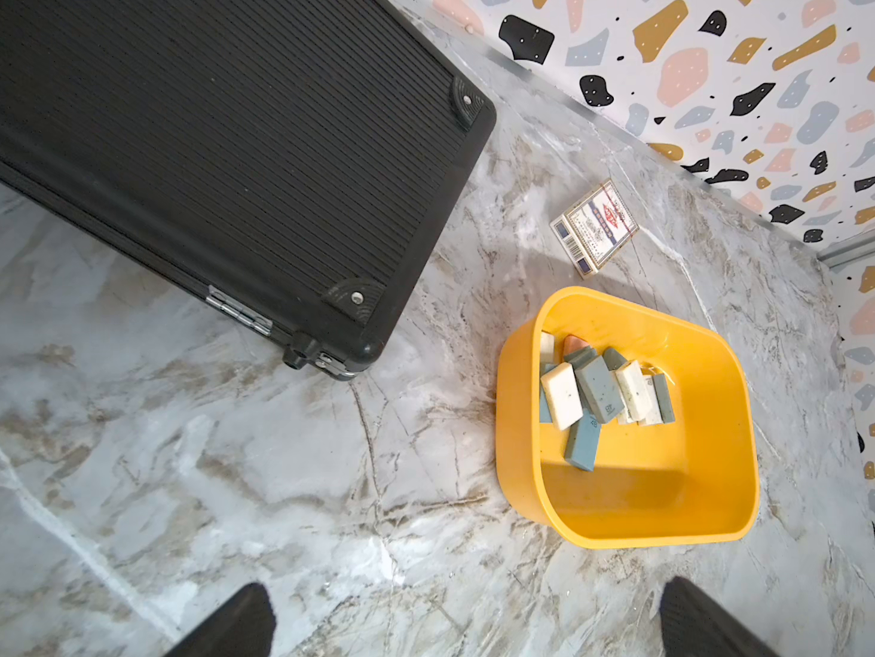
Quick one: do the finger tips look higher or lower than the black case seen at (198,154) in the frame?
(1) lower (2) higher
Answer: 1
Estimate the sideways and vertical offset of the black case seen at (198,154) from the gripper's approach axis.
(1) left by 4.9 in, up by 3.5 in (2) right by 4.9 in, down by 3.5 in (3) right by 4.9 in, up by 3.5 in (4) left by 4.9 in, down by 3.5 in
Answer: 1
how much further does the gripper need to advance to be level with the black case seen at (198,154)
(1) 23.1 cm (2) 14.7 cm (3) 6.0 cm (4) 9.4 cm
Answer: 2
